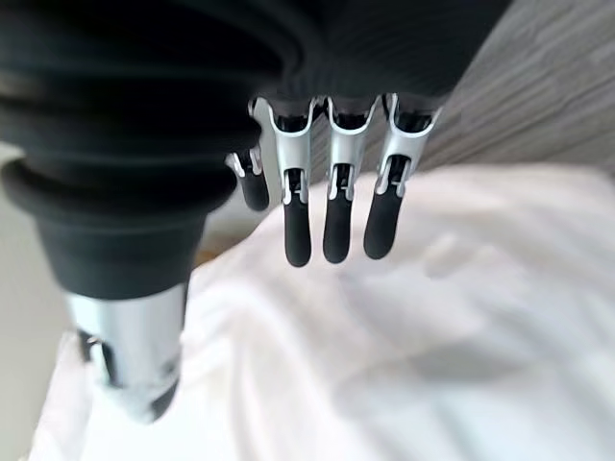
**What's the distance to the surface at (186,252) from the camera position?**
Approximately 79 mm.

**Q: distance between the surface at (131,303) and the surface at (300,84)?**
Approximately 71 mm.

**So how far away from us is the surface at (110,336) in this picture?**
Approximately 91 mm.

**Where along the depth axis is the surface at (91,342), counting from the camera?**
Approximately 92 mm.

